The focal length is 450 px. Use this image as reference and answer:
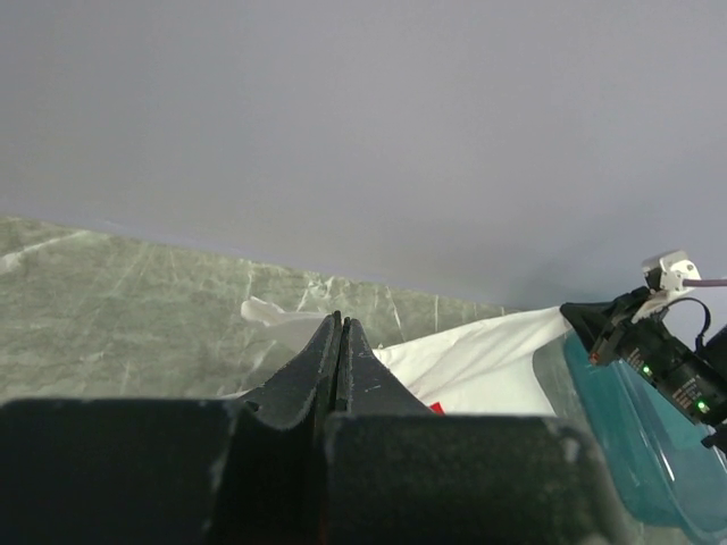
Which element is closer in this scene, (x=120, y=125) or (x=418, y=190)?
(x=120, y=125)

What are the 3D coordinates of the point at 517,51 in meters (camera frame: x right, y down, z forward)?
(0.114, -0.165, 0.324)

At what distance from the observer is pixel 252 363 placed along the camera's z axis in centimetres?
43.4

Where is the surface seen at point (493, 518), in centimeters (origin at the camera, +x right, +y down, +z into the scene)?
(0.9, 1.6, 2.9)

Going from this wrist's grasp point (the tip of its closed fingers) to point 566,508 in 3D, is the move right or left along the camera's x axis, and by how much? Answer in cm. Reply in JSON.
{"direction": "right", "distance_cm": 1.9}

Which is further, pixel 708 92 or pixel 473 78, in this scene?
pixel 708 92

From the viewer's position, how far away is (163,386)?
1.238 feet

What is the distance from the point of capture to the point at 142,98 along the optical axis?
0.31 metres

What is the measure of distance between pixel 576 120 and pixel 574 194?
0.12m

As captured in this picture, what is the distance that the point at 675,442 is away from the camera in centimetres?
78.2

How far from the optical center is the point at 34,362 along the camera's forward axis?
13.10 inches

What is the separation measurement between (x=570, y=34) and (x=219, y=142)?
0.906 ft

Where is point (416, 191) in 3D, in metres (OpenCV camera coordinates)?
(0.055, -0.085, 0.449)

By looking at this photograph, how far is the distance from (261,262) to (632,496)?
637 mm

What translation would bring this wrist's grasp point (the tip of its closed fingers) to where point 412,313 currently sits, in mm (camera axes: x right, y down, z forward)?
(75, 34, 451)

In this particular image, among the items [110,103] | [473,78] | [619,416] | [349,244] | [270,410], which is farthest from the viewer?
[619,416]

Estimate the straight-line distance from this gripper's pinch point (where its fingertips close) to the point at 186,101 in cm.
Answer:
25.3

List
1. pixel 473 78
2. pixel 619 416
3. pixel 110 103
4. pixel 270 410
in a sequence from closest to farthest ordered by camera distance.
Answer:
1. pixel 270 410
2. pixel 110 103
3. pixel 473 78
4. pixel 619 416

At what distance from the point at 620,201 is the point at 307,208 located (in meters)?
0.37

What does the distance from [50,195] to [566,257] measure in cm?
61.4

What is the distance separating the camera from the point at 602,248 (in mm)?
625

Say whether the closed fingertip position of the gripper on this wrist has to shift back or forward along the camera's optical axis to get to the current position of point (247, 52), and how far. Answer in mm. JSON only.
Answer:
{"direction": "forward", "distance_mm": 145}

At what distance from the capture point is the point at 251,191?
41.0 centimetres

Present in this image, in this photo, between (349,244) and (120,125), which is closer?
(120,125)

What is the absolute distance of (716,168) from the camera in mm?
493

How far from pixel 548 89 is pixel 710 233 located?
1.499 ft

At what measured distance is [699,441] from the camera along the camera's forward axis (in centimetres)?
75.9
